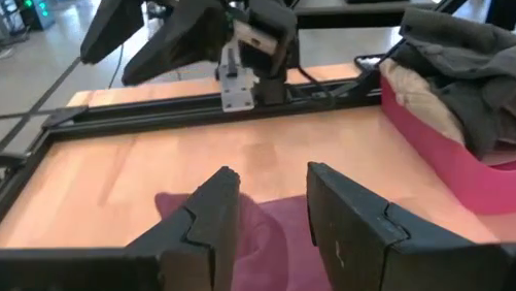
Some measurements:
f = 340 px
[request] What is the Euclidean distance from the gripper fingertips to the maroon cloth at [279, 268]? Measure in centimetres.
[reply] Close to 19.1cm.
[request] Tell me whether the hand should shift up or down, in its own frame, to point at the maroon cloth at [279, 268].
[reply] It's down in the gripper's frame.
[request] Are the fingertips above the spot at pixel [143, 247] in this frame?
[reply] Yes.
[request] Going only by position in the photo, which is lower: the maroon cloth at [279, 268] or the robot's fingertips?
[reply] In the photo, the maroon cloth at [279, 268] appears lower than the robot's fingertips.
